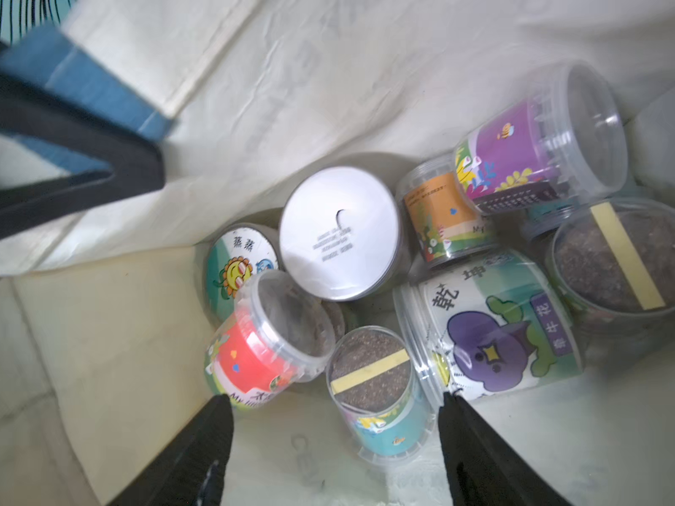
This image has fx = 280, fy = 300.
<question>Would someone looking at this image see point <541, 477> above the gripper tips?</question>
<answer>no</answer>
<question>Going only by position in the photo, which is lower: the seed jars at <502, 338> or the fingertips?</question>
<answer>the fingertips</answer>
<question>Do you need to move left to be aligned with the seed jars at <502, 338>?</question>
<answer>no</answer>
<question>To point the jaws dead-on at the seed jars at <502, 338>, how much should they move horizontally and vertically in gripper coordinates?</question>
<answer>0.095 m to the right; 0.025 m down</answer>
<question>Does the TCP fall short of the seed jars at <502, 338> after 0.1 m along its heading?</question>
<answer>no</answer>
